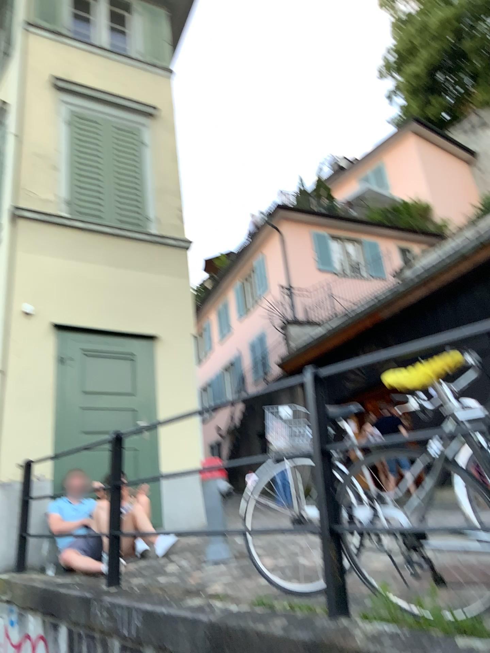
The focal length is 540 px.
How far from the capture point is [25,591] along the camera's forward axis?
3.77 metres

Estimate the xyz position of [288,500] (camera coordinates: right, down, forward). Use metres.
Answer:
(0.24, 0.99, 2.97)

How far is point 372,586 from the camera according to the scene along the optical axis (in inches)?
82.6

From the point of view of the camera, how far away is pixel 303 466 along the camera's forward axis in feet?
9.77

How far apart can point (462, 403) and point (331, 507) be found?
122cm

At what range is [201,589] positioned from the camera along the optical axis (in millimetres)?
3574

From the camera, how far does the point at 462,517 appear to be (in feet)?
8.61

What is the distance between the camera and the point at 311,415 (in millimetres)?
2867

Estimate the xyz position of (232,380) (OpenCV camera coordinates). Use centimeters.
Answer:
(-6, 30, 274)

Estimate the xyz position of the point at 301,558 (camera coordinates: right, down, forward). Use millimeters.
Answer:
(388, 1619, 3680)

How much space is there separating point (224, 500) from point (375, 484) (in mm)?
1762

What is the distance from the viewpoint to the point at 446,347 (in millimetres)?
1860

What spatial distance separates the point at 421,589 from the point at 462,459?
1.15 m

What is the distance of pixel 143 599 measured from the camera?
2775 mm

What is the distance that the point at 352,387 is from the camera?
7.27 ft
